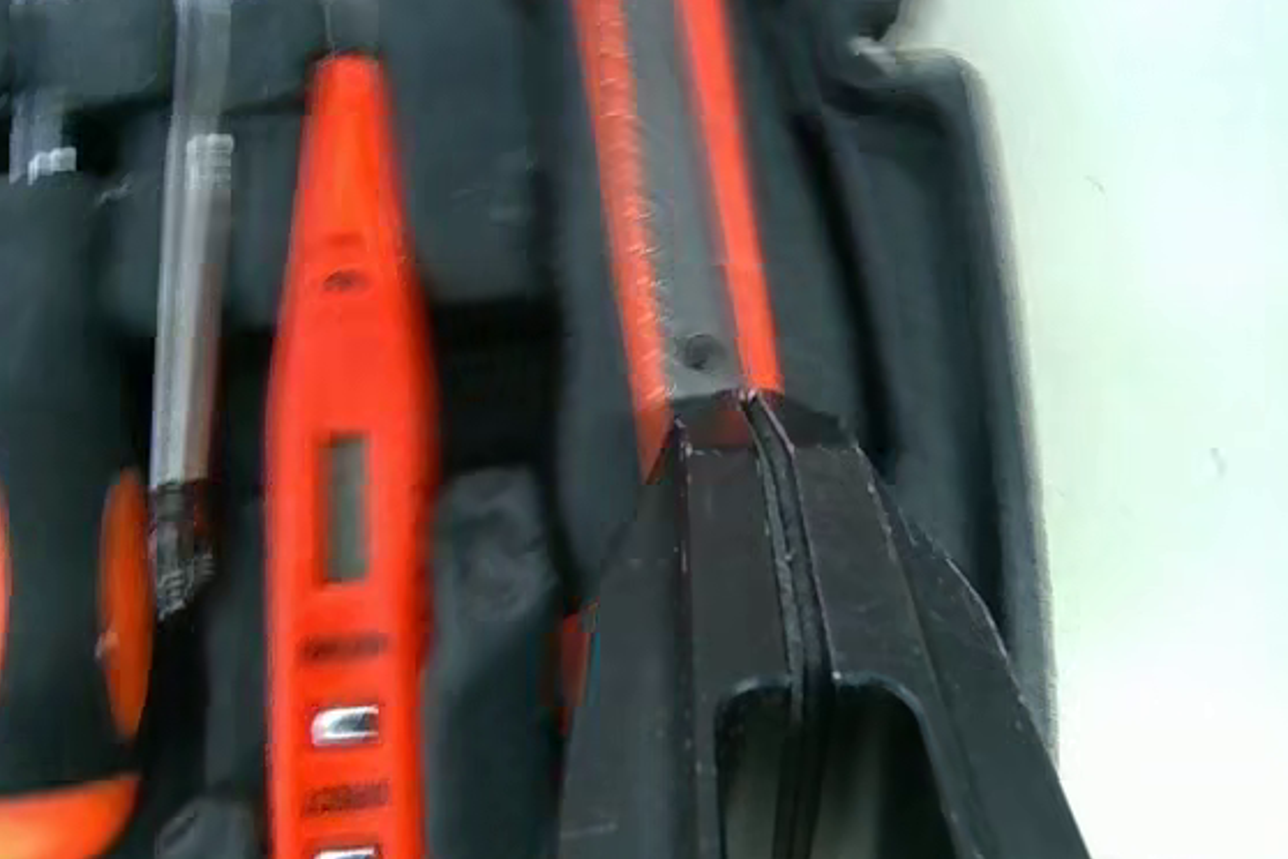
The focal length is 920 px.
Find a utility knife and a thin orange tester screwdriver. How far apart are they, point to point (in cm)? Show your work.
Utility knife: at (649, 123), depth ≈ 11.3 cm
Thin orange tester screwdriver: at (340, 400), depth ≈ 10.4 cm
Difference across the image ≈ 4.9 cm
Depth difference = 11.3 - 10.4 = 0.9 cm
Distance = sqrt(difference across the image^2 + depth difference^2) = sqrt(4.9^2 + 0.9^2) = 5.0 cm
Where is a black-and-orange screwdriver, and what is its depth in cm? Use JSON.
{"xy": [8, 583], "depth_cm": 9.7}
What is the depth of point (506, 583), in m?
0.099
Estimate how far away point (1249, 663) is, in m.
0.116
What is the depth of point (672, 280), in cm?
10.8
